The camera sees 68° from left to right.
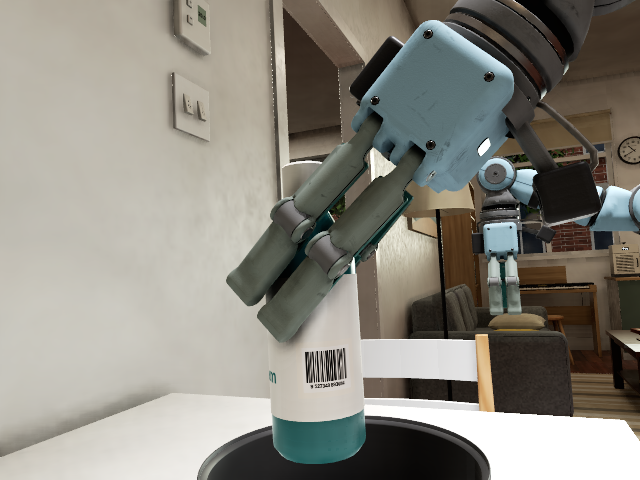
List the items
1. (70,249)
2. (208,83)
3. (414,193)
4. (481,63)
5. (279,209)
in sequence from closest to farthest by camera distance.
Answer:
(481,63), (279,209), (70,249), (208,83), (414,193)

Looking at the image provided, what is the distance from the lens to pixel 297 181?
26.2 centimetres

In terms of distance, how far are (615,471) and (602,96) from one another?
5893 millimetres

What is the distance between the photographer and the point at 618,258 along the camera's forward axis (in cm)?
479.5

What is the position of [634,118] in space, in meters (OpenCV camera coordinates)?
(3.432, -1.326, 5.162)

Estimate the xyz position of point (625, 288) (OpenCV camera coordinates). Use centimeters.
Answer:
(295.5, 46.9, 457.5)

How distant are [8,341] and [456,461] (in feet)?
1.988

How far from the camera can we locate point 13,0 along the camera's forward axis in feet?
2.286

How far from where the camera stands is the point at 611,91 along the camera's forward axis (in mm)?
5258

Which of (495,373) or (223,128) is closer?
(223,128)

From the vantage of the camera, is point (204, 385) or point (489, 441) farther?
point (204, 385)

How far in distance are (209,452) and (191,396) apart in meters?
0.305

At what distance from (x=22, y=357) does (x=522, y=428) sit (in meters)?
0.691

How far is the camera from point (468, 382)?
8.808 ft

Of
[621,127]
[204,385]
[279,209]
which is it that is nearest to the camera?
[279,209]

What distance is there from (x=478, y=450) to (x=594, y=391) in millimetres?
3839

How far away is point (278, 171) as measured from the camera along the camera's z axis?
1.446 metres

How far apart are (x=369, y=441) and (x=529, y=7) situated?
380mm

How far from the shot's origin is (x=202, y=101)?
110.3 centimetres

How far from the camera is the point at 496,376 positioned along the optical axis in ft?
8.634

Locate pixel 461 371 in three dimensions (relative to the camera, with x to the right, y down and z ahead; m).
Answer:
(0.324, 0.301, 1.084)

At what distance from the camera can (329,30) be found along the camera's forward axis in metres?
2.112

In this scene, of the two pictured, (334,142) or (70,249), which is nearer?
(70,249)
